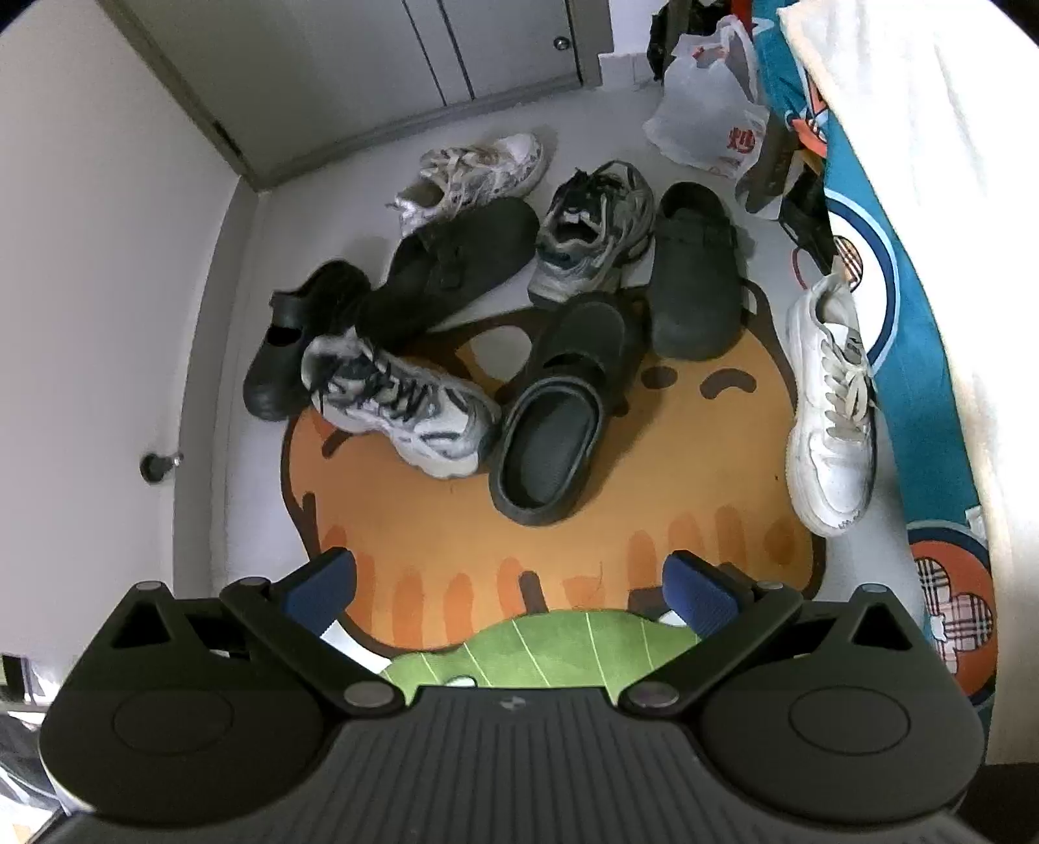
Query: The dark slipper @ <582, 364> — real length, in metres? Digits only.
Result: 0.249
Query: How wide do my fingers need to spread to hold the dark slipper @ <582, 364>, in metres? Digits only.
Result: 0.084
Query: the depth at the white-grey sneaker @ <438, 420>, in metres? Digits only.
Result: 0.486
